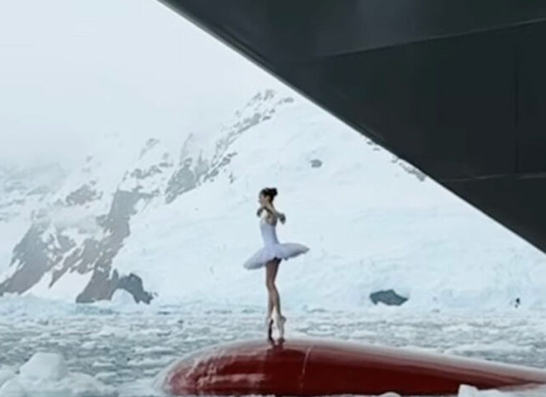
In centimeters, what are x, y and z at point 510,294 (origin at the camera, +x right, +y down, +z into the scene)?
(859, 347, 3456)

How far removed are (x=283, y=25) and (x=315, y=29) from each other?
14cm

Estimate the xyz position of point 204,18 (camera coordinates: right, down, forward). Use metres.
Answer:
(-0.30, -0.79, 4.16)

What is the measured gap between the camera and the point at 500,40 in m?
3.85

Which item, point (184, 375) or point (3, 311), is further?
point (3, 311)

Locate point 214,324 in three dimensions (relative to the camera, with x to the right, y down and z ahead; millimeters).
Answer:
(-1551, 3319, 24947)

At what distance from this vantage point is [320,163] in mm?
62742

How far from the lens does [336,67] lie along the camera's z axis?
13.8 ft

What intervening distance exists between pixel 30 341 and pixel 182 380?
1078cm

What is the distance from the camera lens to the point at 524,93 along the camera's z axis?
13.3 feet

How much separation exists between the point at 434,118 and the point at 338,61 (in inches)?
20.5

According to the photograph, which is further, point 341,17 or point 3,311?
point 3,311

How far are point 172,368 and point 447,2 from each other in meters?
4.49

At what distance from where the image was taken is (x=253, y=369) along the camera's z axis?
6.90 meters

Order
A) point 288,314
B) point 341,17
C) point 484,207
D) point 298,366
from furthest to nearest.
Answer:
point 288,314, point 298,366, point 484,207, point 341,17

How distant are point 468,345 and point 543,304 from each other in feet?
71.9

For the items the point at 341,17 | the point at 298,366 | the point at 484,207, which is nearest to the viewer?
the point at 341,17

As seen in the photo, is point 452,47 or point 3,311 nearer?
point 452,47

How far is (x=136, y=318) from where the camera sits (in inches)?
1182

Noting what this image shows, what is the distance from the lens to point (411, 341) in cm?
1538

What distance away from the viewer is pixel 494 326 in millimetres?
21015

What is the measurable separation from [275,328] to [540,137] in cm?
378

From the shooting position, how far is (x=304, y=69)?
14.0 feet
